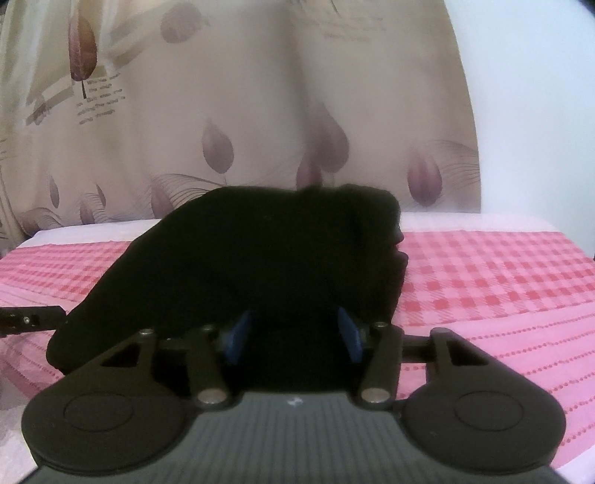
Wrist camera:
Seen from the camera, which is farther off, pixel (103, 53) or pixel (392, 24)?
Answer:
pixel (103, 53)
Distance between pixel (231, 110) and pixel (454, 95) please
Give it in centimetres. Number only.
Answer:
33.1
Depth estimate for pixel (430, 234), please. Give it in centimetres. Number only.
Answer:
31.3
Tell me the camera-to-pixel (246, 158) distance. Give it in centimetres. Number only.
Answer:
40.4
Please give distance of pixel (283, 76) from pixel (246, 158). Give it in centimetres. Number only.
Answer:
13.7
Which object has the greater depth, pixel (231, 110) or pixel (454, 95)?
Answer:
pixel (231, 110)
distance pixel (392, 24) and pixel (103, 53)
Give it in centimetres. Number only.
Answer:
47.9
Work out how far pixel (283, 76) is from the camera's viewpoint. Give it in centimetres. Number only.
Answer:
33.8
